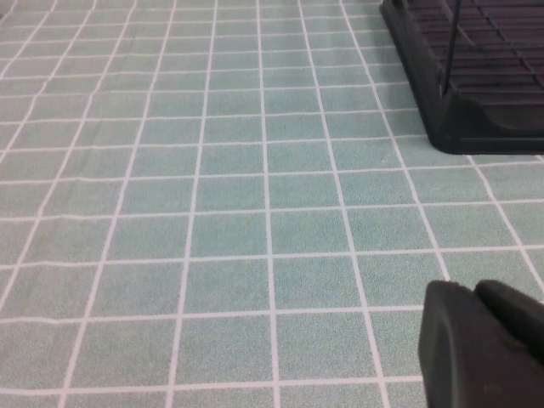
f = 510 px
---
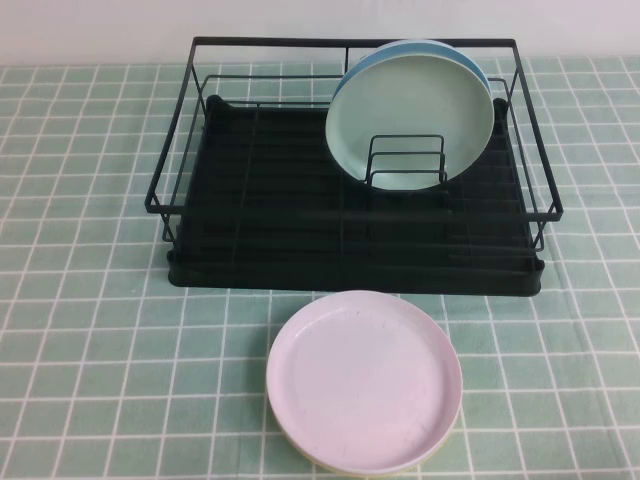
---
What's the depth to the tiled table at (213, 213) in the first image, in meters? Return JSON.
{"value_m": 0.345}
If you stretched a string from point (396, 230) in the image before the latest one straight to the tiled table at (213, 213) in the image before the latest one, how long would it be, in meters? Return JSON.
{"value_m": 0.119}
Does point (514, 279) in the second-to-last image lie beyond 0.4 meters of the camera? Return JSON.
{"value": false}
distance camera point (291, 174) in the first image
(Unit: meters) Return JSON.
{"value_m": 0.373}
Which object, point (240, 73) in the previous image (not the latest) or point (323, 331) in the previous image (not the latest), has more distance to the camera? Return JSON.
{"value": "point (240, 73) in the previous image (not the latest)"}
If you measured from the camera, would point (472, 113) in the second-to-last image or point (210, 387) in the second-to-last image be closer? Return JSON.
{"value": "point (210, 387) in the second-to-last image"}
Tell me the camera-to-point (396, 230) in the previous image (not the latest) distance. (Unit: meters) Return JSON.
{"value_m": 0.320}
